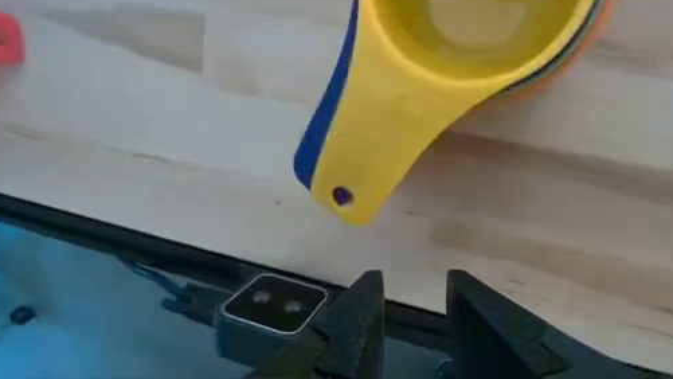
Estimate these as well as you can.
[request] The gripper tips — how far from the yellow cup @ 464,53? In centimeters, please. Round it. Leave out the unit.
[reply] 9
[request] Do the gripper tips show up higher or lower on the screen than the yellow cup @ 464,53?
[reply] lower
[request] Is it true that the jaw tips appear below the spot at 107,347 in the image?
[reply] no
